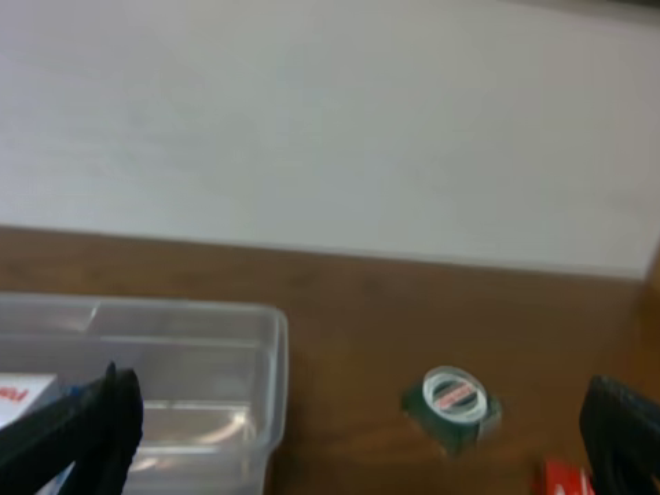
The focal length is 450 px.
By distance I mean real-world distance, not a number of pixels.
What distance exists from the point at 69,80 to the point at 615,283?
80.0cm

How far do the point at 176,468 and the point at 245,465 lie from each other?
36 millimetres

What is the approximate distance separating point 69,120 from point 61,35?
9.6 centimetres

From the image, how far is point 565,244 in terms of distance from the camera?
654 mm

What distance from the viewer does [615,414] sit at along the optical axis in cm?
7.9

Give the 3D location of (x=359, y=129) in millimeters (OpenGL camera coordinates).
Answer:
(39, 152, -574)

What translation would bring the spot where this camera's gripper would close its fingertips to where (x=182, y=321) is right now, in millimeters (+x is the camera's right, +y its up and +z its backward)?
(-115, -20, -245)

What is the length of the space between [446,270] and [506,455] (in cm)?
31.8

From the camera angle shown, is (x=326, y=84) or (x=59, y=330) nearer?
(x=59, y=330)

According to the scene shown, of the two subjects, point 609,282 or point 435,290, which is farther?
point 609,282

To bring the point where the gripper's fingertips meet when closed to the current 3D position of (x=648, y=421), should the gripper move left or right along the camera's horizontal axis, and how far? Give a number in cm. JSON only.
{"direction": "right", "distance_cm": 4.6}

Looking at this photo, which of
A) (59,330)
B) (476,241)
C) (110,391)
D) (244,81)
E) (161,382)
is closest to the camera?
(110,391)

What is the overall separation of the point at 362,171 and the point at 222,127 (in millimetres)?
188

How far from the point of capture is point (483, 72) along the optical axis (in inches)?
21.43

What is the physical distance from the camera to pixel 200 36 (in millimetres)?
525

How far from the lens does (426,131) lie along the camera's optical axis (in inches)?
22.65

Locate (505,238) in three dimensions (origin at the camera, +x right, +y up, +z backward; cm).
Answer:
(26.2, 1.3, -64.6)

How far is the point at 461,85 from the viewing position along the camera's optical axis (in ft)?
1.807

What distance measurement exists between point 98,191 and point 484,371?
53.0 cm

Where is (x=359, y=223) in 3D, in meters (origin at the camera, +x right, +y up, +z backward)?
(0.043, 0.034, -0.633)

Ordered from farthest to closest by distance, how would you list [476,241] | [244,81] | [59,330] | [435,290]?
[476,241]
[435,290]
[244,81]
[59,330]

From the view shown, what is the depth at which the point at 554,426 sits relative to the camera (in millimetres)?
390

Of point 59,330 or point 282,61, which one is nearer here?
point 59,330

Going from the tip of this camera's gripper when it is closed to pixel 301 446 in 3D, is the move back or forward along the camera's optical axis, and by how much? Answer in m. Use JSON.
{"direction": "forward", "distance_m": 0.256}

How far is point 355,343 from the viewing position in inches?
18.57

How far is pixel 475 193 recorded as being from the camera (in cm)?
61.4

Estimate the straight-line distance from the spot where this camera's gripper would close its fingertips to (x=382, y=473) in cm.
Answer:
27.8
